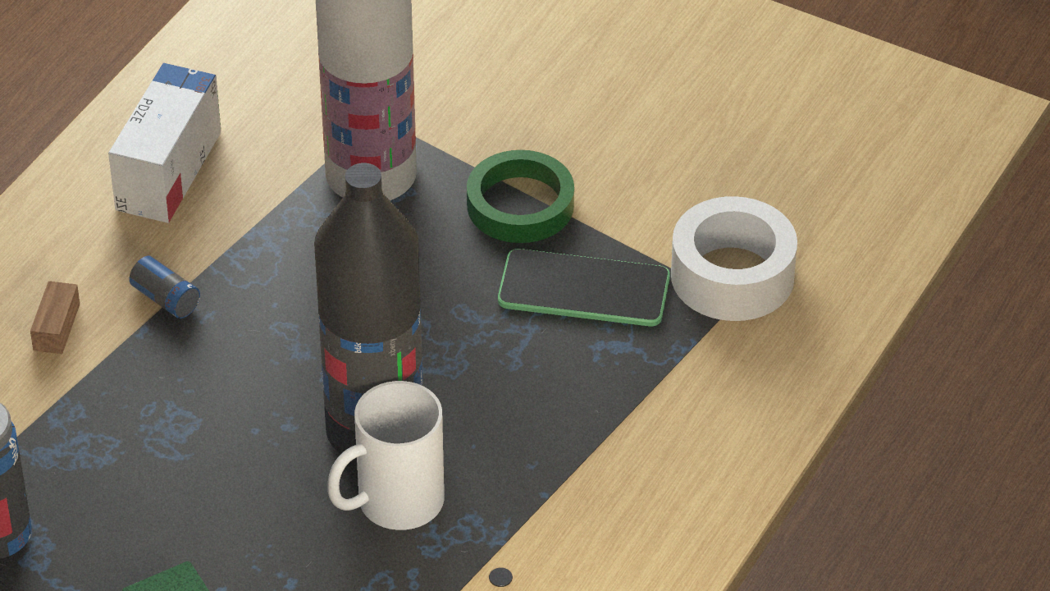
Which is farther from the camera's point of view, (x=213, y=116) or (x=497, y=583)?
(x=213, y=116)

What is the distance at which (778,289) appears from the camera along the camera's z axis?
119.38 inches

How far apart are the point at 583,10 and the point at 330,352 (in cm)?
65.0

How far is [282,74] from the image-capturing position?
3.275 m

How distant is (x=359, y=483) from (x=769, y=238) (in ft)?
1.567

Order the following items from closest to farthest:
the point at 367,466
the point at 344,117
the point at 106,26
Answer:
1. the point at 367,466
2. the point at 344,117
3. the point at 106,26

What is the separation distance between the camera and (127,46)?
4.471 meters

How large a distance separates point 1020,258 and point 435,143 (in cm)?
122.4

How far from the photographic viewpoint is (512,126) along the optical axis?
3.222m

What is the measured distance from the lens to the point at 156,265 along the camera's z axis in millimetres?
3042

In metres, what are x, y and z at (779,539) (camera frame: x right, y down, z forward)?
(0.299, 0.286, 3.870)

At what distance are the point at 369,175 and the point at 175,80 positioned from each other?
1.600 ft

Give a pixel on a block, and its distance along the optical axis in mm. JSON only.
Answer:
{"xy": [55, 317], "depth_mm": 3006}

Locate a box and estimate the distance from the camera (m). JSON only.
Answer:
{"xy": [165, 142], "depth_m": 3.094}

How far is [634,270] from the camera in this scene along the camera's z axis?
3073 millimetres

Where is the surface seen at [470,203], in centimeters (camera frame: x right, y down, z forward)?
(-5.2, -8.7, 311.6)

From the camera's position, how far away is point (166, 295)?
302.3 centimetres

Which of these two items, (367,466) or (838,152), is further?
(838,152)

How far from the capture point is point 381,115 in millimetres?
3067
